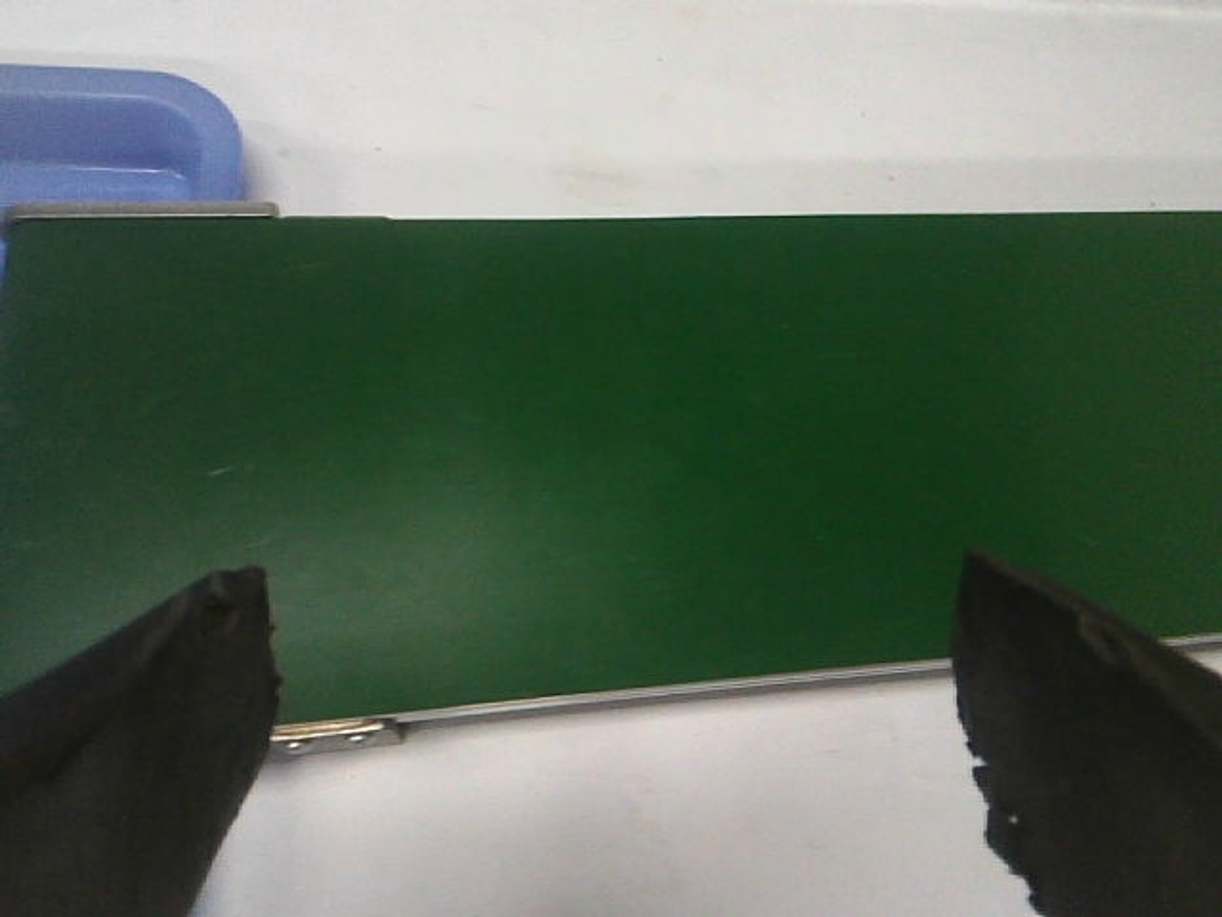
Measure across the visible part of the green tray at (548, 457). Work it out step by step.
Real span: about 14.6 cm
Edges: (609, 223), (612, 689)
Apparent span = sqrt((612 - 609)^2 + (689 - 223)^2) = 466 px
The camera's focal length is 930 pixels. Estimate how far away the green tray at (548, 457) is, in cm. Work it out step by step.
Distance = focal length * real span / apparent span = 930 * 14.6 / 466 = 29.1 cm
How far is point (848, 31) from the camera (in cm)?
43.5
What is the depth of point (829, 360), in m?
0.300
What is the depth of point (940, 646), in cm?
27.1
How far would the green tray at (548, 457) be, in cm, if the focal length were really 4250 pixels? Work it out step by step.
Distance = focal length * real span / apparent span = 4250 * 14.6 / 466 = 133.2 cm
